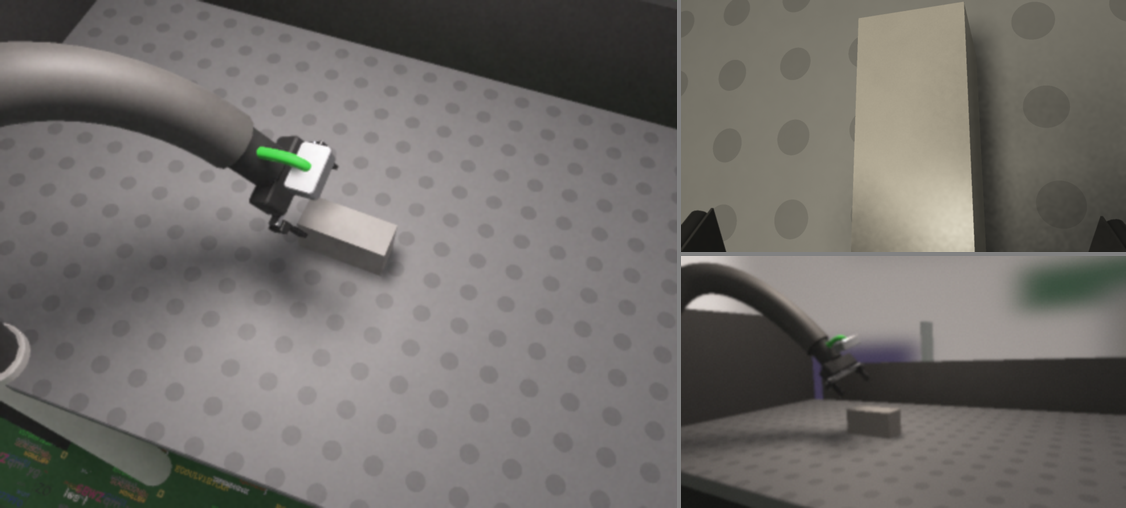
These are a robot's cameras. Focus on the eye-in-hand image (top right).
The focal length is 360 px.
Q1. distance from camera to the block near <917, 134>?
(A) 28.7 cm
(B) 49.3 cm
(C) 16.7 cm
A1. C

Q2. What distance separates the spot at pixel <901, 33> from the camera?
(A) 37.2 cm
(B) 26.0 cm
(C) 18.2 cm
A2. C

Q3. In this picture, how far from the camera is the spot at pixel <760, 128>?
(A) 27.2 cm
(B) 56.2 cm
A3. A

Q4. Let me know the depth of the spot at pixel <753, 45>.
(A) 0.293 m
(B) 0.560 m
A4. A

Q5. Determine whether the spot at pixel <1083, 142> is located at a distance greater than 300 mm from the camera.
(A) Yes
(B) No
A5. B

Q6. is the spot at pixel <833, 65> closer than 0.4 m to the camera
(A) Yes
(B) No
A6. A

